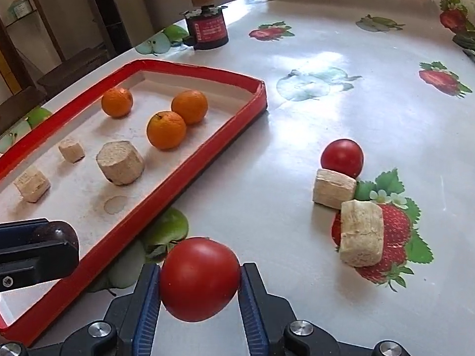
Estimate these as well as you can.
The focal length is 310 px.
(1) Turning the image 90 degrees counterclockwise, in which half would the tray at (108, 215) land, top or bottom? Return JSON.
Solution: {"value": "bottom"}
(2) After a quarter turn clockwise of the image, which of the dark red-labelled jar or the red tomato at (199, 277) lies closer to the right edge? Return JSON.
Solution: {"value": "the dark red-labelled jar"}
(3) Suppose the picture is drawn on a screen starting at its bottom row. Which shows up first, the dark red-labelled jar or the red tomato at (199, 277)? Return JSON.
Solution: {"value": "the red tomato"}
